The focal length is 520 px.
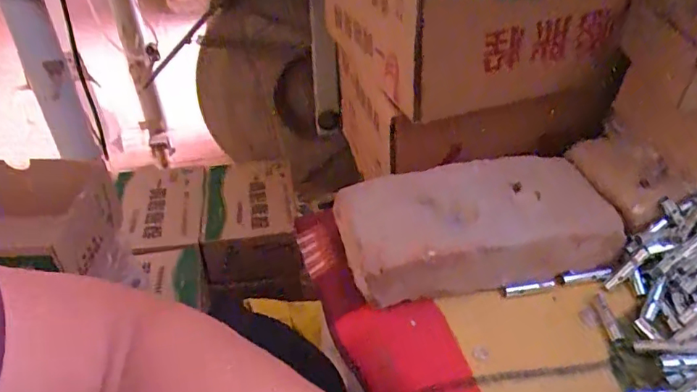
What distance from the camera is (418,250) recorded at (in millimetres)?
409

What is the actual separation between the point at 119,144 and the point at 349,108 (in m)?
0.596

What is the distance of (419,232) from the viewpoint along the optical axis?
16.76 inches

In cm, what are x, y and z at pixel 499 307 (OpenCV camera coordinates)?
(12.5, 9.2, 43.1)

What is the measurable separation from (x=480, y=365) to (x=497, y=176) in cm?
18.0

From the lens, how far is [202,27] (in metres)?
0.842

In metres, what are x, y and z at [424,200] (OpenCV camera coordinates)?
(0.067, 0.004, 0.460)

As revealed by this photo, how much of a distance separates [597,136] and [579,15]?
119 mm

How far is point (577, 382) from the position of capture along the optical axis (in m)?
0.379

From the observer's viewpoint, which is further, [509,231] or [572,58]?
[572,58]

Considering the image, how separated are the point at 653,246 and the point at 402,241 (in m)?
0.213

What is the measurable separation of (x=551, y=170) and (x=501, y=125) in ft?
0.231

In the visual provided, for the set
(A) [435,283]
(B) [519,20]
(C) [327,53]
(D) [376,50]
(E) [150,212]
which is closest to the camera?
(A) [435,283]

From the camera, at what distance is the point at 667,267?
1.411 feet

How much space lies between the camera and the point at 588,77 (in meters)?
0.515

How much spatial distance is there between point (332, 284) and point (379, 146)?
18.66 inches

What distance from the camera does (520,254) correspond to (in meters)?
0.426

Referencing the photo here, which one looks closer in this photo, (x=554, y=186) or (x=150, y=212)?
(x=554, y=186)

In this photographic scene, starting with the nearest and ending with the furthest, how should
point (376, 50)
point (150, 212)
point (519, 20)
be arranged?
point (519, 20) → point (376, 50) → point (150, 212)

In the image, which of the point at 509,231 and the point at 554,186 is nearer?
the point at 509,231

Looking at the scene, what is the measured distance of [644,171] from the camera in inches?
18.93

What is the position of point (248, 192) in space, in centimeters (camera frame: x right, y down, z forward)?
(-15.7, -0.5, 81.9)

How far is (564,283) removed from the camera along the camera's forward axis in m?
0.449
